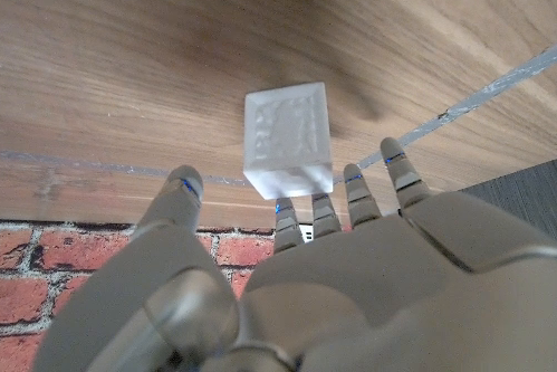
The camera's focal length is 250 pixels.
From where the picture was taken, the small white box is about 0.15 m away.
The width across the small white box works out to 0.05 m.
